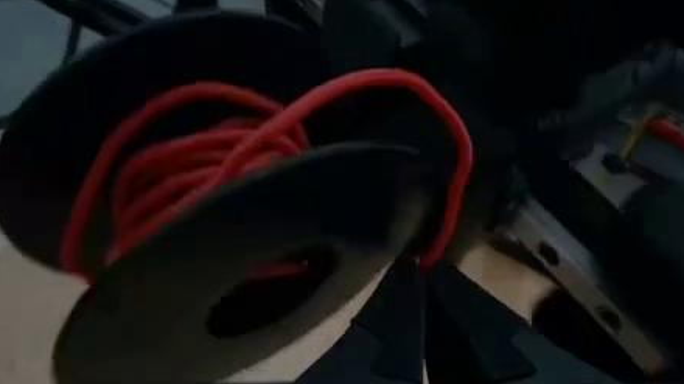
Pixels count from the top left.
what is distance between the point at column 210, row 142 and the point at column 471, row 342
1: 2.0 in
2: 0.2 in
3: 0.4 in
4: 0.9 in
1: 2.0 in
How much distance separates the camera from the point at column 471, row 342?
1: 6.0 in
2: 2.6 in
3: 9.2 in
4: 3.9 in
2: 2.6 in
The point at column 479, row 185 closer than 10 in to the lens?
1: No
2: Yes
2: Yes
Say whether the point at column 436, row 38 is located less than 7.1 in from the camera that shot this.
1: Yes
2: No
1: Yes
